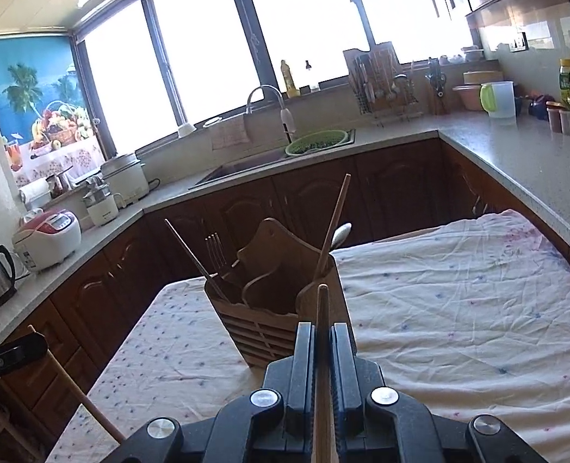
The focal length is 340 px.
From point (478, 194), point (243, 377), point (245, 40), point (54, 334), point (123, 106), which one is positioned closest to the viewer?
point (243, 377)

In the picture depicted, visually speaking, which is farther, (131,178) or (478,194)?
(131,178)

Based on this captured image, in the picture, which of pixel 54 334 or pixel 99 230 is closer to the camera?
pixel 54 334

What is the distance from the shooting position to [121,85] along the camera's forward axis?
2095mm

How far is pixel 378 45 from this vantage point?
147.7 cm

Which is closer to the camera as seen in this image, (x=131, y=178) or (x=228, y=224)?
(x=228, y=224)

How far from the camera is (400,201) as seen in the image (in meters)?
1.329

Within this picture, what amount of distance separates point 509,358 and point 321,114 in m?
1.658

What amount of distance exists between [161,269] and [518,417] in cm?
166.9

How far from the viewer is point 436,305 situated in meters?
0.406

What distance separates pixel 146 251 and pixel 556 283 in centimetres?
162.3

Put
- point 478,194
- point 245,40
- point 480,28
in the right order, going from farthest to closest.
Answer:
1. point 245,40
2. point 480,28
3. point 478,194

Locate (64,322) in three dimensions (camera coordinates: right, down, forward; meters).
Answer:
(-0.830, 0.322, 1.021)

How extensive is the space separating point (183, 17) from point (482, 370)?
94.32 inches

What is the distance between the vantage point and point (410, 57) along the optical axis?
5.503 ft

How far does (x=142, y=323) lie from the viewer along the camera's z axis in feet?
2.059

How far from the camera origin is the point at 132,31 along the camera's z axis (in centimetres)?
191.0

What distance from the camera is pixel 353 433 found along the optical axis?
0.068 metres

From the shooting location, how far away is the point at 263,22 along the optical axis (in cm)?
177.5

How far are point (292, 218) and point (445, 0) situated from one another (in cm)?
130.2

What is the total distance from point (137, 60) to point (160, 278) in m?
1.555

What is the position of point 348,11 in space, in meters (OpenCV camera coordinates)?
(0.342, -1.312, 1.650)

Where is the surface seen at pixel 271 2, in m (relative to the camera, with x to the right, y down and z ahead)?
(-0.121, -1.408, 1.714)
